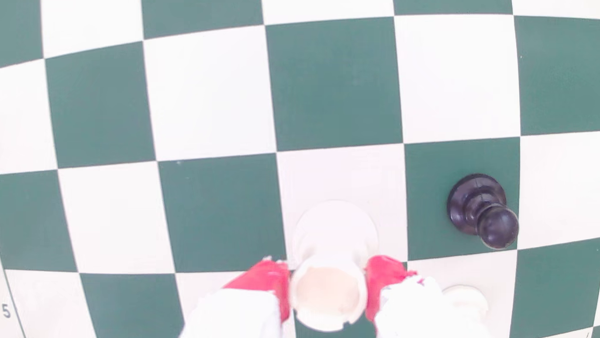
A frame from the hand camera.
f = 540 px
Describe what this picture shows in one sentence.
A gripper with red-tipped fingers holds a white chess piece over a green and white chessboard, with a black pawn to the right.

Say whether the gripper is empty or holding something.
Holding something

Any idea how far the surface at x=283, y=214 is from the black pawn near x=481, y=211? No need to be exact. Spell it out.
six centimetres

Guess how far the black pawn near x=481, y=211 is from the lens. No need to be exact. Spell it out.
fourteen centimetres

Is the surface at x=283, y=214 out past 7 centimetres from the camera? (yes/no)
yes

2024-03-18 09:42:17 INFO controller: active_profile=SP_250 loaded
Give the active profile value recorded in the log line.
The active profile is SP_250.

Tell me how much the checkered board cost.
Can't tell from the photo

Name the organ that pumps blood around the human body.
The heart

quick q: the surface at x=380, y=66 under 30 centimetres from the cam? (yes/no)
yes

